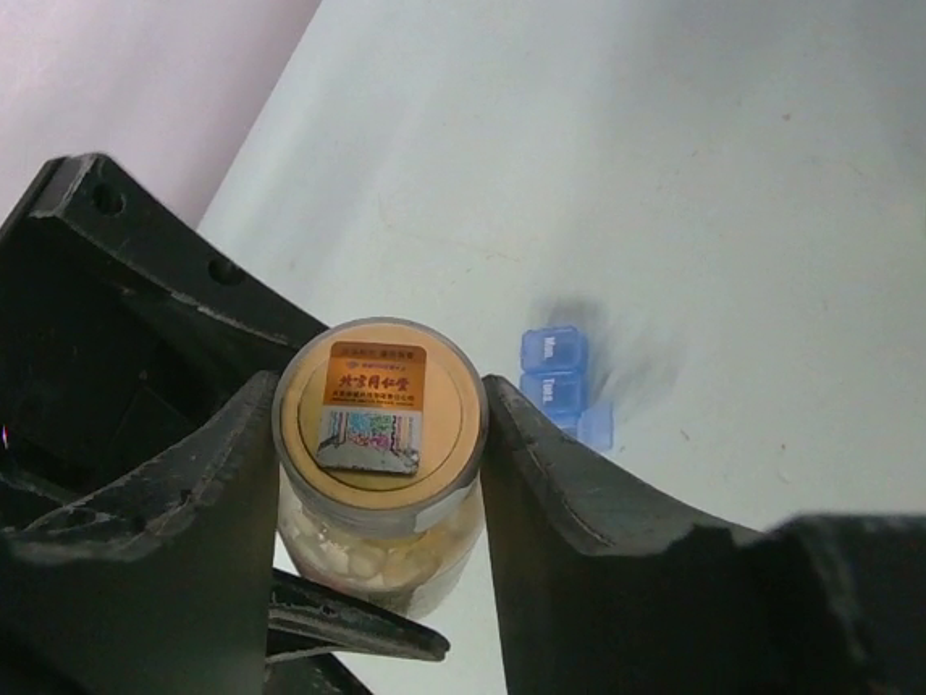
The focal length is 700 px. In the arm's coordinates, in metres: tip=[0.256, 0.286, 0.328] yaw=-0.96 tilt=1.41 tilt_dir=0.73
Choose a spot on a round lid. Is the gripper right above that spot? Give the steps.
Round lid: pixel (380, 403)
Spot straight below the gripper: (386, 389)
Offset right in the image ≈ 0.012 m
Offset up in the image ≈ -0.012 m
Image right, in the arm's axes = (cos(yaw), sin(yaw)) = (cos(-0.96), sin(-0.96)) = (0.574, -0.819)
Image up, in the arm's axes = (-sin(yaw), cos(yaw)) = (0.819, 0.574)
Move = offset right × image right + offset up × image up = 0.012 × (0.574, -0.819) + (-0.012) × (0.819, 0.574) = (-0.003, -0.017) m
New position = tip + move = (0.256, 0.286) + (-0.003, -0.017) = (0.253, 0.269) m
Length of the move = √((-0.003)² + (-0.017)²) = 0.017 m
Lined up (within 0.02 m)? 0.017 < 0.02, so yes
